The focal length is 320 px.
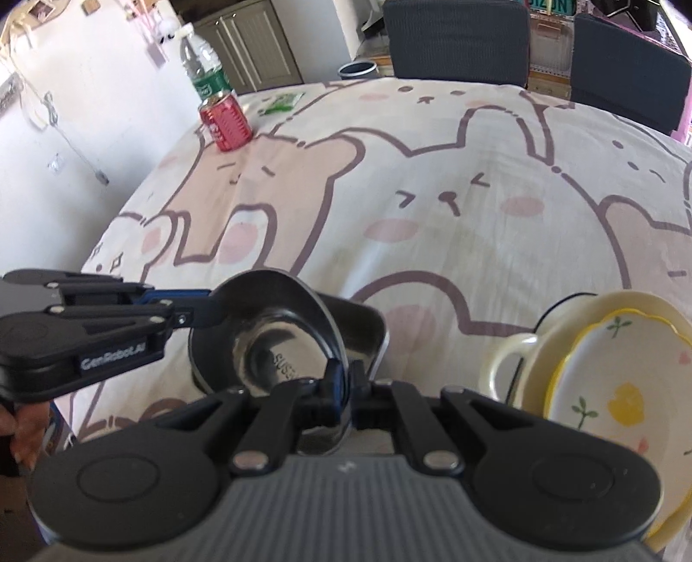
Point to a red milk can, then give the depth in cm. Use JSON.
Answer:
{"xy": [226, 123], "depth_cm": 42.7}

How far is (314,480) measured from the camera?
52 millimetres

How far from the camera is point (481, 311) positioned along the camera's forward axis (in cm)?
24.5

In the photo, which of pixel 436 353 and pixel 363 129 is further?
pixel 363 129

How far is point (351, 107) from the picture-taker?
0.449 metres

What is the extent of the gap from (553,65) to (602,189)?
1776 mm

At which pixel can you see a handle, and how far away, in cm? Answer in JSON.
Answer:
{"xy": [492, 366], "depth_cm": 15.7}

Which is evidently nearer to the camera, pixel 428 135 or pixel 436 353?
pixel 436 353

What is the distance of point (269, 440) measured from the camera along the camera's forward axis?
0.063 metres

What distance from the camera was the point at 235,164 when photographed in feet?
1.454

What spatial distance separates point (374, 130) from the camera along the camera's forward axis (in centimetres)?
40.2

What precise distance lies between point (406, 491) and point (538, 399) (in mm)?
140

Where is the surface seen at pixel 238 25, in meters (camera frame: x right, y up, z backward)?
(-0.785, 1.971, -1.655)

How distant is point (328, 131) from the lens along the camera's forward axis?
0.426 metres

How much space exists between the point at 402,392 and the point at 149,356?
0.362 ft

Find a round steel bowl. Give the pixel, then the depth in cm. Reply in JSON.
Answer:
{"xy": [268, 346], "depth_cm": 19.8}

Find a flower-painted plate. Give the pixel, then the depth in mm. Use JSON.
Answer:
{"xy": [606, 389], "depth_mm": 156}

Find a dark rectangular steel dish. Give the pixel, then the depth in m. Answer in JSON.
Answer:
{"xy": [368, 324], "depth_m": 0.209}

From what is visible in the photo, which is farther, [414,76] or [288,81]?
[288,81]

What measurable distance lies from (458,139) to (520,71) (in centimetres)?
58.8

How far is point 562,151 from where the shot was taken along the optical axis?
30.8 centimetres

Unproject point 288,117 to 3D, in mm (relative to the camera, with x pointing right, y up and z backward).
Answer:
(-97, 298, -483)
